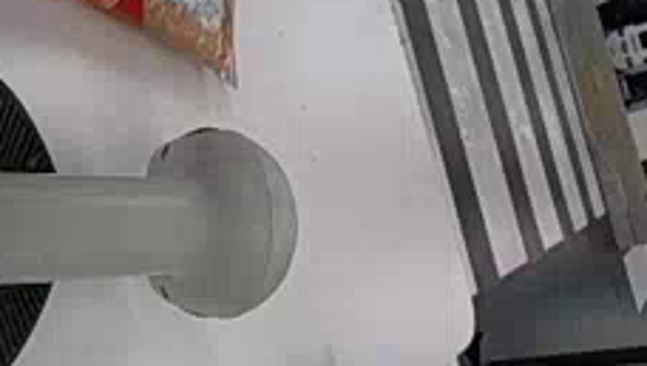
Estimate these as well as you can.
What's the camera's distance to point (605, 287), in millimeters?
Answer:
About 5178 millimeters.
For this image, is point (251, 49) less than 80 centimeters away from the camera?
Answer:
Yes.
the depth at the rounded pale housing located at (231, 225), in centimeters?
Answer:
About 24.5 centimeters.
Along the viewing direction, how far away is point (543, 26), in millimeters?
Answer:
About 5668 millimeters.
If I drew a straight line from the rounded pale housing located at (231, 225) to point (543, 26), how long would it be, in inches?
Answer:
About 232.1 inches.
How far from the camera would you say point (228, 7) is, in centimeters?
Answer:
About 33.3 centimeters.
